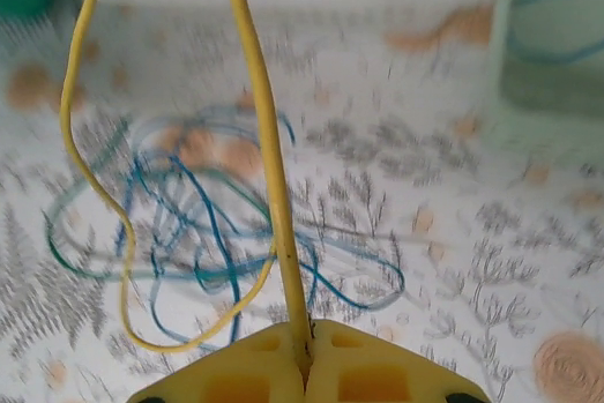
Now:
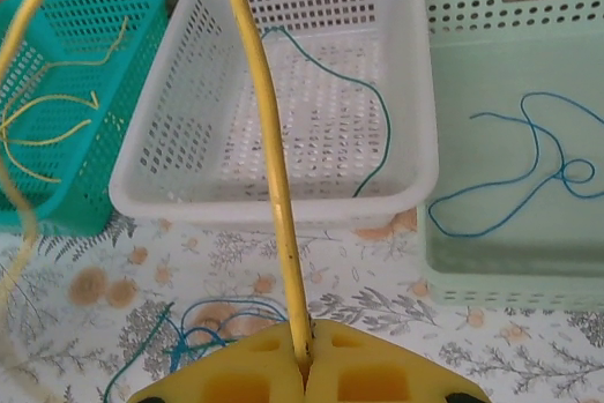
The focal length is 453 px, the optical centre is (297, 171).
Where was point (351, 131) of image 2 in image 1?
out of view
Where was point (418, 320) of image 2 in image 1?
[455, 171]
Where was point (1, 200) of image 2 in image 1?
out of view
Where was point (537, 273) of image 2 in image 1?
out of view
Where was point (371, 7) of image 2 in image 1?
out of view
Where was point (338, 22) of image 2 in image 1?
out of view
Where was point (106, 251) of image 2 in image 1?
[49, 43]
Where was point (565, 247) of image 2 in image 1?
out of view
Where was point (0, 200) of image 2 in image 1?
out of view
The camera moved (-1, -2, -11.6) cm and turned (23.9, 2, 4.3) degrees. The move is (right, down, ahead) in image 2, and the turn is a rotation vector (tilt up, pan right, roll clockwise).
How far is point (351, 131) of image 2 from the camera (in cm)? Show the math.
Match in image 1: out of view, so can't triangulate
Depth by eye ≈ 48.1 cm
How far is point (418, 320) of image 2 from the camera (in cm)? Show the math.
Match in image 1: (455, 171)
Lens distortion: small
With the camera's turn undone = (455, 171) rotated by (-23.9, -2, -4.3) degrees = (457, 357)
Shift in x = 457 - 418 = 39 px
Pixels from centre = 457 - 297 = 160 px
Depth = (focal length * move right - pixels from centre * move ahead) / shift = (453 * (-1) - 160 * (-11.6)) / 39 = (-453 - (-1856)) / 39 = 1403 / 39 = 36.0 cm
